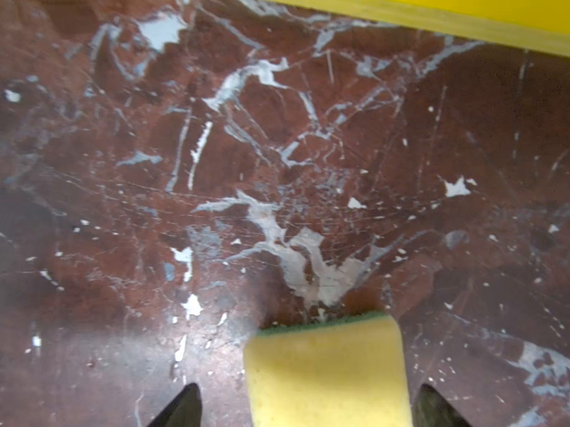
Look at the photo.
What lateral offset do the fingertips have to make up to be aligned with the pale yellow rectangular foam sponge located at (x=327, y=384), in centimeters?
1.1 right
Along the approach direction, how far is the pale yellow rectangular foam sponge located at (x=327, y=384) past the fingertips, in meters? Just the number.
0.018
